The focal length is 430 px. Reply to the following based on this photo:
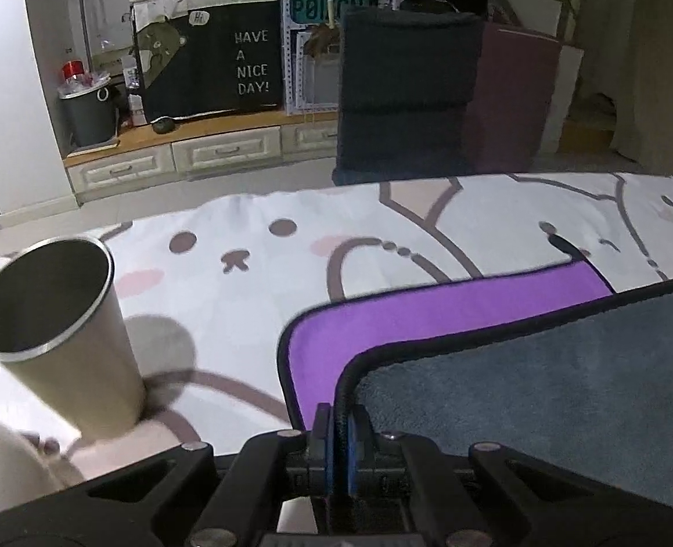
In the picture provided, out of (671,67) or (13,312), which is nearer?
(13,312)

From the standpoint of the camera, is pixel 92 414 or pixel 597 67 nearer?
pixel 92 414

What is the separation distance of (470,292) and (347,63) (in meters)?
0.75

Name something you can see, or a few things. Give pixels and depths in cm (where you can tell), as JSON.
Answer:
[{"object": "metal cup", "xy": [57, 330]}, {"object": "dark chair", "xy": [406, 86], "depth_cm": 97.7}, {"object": "towel", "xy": [545, 401], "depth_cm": 18.7}]

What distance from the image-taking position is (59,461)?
208 millimetres

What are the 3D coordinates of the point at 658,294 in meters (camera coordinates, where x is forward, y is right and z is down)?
(0.209, 0.194, 0.008)

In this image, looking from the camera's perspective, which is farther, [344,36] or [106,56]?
[106,56]

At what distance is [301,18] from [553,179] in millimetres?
1474

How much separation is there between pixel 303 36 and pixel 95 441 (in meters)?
1.75

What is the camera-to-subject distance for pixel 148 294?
0.31 m

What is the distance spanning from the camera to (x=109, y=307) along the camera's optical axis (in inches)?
7.23

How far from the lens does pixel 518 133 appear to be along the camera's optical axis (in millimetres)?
1926

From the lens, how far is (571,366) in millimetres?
197

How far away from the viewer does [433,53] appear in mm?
932

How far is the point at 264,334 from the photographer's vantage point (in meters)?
0.29

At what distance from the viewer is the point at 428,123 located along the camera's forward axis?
1.07 metres

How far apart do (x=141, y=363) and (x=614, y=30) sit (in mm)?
3189

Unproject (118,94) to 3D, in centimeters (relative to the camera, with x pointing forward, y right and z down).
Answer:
(172.1, -100.6, -85.3)
